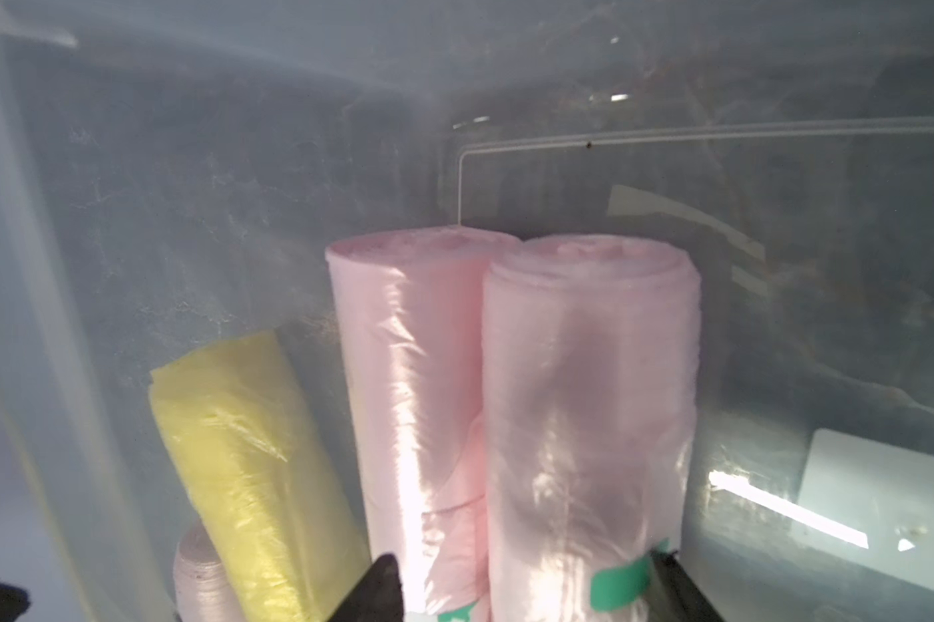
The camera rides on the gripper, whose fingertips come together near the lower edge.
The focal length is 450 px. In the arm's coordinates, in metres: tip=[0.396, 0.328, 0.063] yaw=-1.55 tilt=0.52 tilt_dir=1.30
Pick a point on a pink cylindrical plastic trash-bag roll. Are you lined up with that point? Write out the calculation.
Pink cylindrical plastic trash-bag roll: at (558, 452)
Spot straight below the gripper: (522, 584)
Gap right in the picture ~ 0.006 m
Gap up in the picture ~ 0.031 m
Picture right, in the arm's axes = (cos(yaw), sin(yaw)) = (cos(-1.55), sin(-1.55)) = (0.021, -1.000)
Picture up, in the arm's axes = (-sin(yaw), cos(yaw)) = (1.000, 0.021)
Move = gap right * picture right + gap up * picture up = 0.006 * (0.021, -1.000) + 0.031 * (1.000, 0.021) = (0.031, -0.005) m
New position = tip + move = (0.396, 0.328) + (0.031, -0.005) = (0.427, 0.323) m
Distance to move = sqrt(0.031**2 + (-0.005)**2) = 0.031 m
Lined up (within 0.02 m)? 0.031 >= 0.02, so no
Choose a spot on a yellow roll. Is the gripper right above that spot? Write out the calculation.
Yellow roll: at (230, 408)
Spot straight below the gripper: (522, 584)
Gap right in the picture ~ -0.130 m
Gap up in the picture ~ 0.001 m
Picture right, in the arm's axes = (cos(yaw), sin(yaw)) = (cos(-1.55), sin(-1.55)) = (0.021, -1.000)
Picture up, in the arm's axes = (-sin(yaw), cos(yaw)) = (1.000, 0.021)
Move = gap right * picture right + gap up * picture up = -0.130 * (0.021, -1.000) + 0.001 * (1.000, 0.021) = (-0.002, 0.130) m
New position = tip + move = (0.396, 0.328) + (-0.002, 0.130) = (0.394, 0.458) m
Distance to move = sqrt((-0.002)**2 + 0.130**2) = 0.130 m
Lined up (within 0.02 m)? 0.130 >= 0.02, so no
